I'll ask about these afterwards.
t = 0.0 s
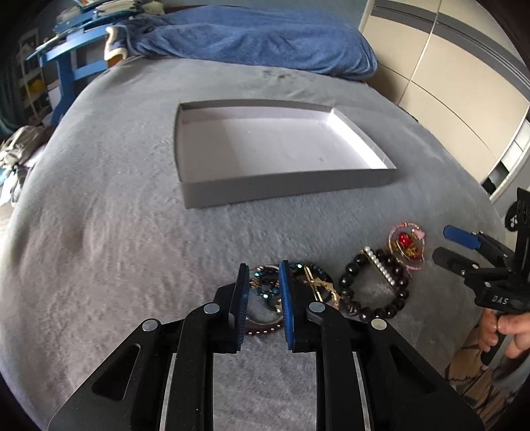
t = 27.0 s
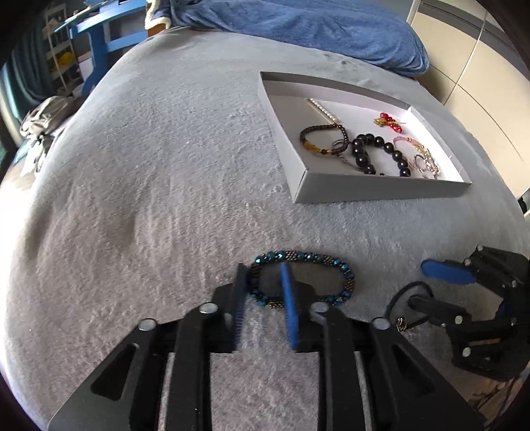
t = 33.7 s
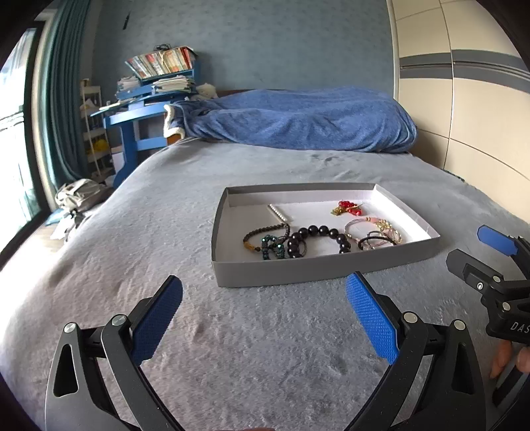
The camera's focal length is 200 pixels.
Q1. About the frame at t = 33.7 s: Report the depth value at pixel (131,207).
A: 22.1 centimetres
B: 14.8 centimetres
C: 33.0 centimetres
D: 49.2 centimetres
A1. C: 33.0 centimetres

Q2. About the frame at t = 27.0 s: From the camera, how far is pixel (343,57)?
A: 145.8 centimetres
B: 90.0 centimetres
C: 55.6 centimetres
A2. C: 55.6 centimetres

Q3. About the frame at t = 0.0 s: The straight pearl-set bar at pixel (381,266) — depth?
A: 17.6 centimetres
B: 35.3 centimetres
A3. A: 17.6 centimetres

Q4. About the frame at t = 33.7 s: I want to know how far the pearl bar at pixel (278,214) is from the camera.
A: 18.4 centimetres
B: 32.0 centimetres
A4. B: 32.0 centimetres

